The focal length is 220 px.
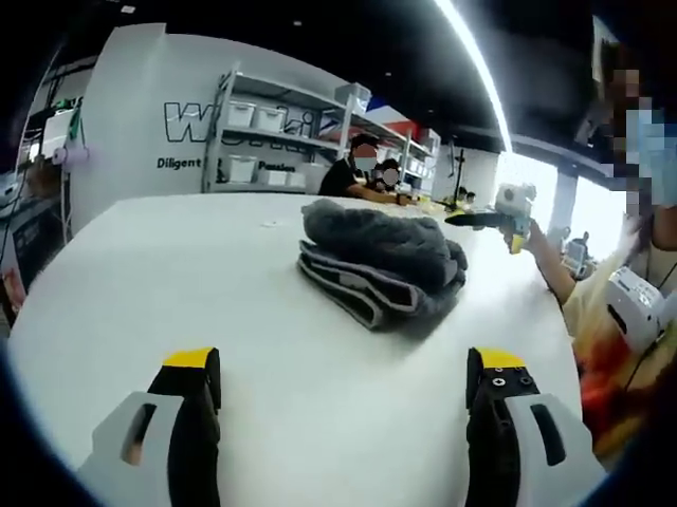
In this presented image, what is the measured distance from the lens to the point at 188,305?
0.164m

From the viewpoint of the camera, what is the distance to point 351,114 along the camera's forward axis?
262.3cm

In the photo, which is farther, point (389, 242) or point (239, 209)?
point (239, 209)

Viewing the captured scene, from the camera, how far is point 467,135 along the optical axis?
4554mm

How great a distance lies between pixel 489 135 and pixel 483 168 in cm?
105.1

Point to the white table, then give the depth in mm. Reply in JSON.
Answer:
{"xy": [159, 275], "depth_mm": 192}

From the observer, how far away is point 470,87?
7.682ft

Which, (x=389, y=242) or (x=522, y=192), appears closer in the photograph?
(x=389, y=242)

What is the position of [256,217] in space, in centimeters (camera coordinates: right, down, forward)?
(-21.3, -9.0, 52.4)

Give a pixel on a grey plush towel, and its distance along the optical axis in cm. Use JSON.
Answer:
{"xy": [381, 260], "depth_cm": 21.9}

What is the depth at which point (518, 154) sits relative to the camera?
3.857 metres

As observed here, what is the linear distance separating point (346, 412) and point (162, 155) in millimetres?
2699

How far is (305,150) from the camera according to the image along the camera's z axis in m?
2.931

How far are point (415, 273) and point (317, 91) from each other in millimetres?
3432

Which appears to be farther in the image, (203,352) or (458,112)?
(458,112)

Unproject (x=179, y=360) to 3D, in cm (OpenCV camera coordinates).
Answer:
(-7.7, 5.1, 7.6)

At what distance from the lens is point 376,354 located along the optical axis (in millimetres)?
158

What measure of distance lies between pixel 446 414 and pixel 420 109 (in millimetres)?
5043

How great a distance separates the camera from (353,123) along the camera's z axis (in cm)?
305.0
